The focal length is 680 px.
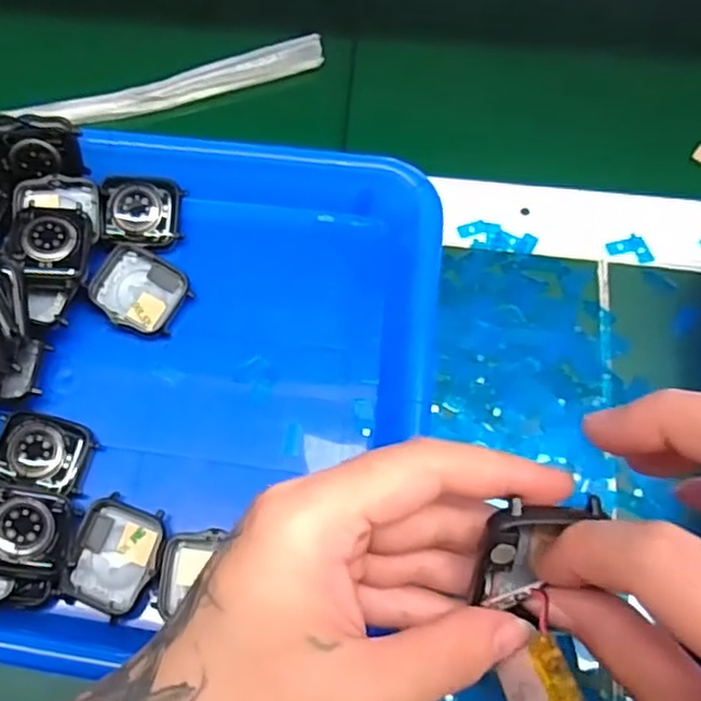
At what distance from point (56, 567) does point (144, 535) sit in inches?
1.53

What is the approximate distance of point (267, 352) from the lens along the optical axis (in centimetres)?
32.5

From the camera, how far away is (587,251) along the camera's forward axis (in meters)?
0.367

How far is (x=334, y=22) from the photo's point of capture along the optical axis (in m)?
1.165

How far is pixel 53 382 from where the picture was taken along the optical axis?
0.303 meters

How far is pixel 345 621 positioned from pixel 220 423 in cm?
14.2

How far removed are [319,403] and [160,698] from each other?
163 mm

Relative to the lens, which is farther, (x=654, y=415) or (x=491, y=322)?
(x=491, y=322)

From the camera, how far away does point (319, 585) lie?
18.1 cm

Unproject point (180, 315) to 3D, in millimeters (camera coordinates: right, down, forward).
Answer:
(-84, -17, 325)

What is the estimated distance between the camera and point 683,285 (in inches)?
14.44

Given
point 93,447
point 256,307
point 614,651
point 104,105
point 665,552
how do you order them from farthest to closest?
point 104,105 → point 256,307 → point 93,447 → point 614,651 → point 665,552

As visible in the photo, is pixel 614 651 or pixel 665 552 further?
pixel 614 651

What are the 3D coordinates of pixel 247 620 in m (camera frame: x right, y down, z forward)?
(-0.028, 0.072, 0.175)

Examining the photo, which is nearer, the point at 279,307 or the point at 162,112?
the point at 279,307

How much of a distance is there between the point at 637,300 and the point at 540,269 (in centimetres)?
4.8

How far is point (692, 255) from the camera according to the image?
1.222 feet

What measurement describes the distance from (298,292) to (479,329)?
89mm

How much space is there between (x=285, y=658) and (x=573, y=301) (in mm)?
241

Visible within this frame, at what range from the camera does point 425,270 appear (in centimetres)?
32.3

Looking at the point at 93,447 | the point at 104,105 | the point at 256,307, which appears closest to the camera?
the point at 93,447

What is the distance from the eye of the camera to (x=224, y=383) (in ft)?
1.035

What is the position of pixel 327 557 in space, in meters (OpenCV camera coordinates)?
(-0.007, 0.056, 0.183)
